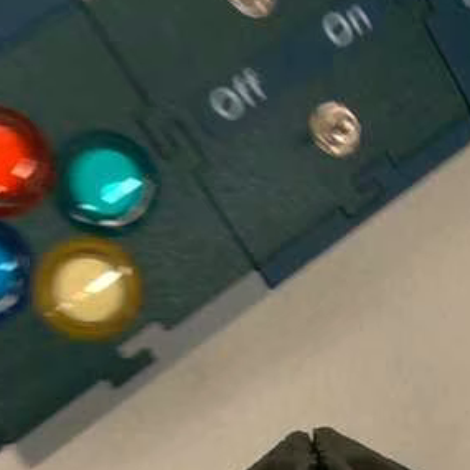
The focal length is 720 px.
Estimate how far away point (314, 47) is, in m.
0.241
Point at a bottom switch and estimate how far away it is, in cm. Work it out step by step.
Position in the image: (333, 129)
Opposite edges: (334, 101), (334, 157)
Size in pixels = 157 - 101 = 56 px
Physical size ≈ 1.9 cm
Depth = focal length × physical size / size in pixels = 720 × 1.9 / 56 = 24.4 cm
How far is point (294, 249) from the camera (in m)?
0.247
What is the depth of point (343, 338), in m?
0.350
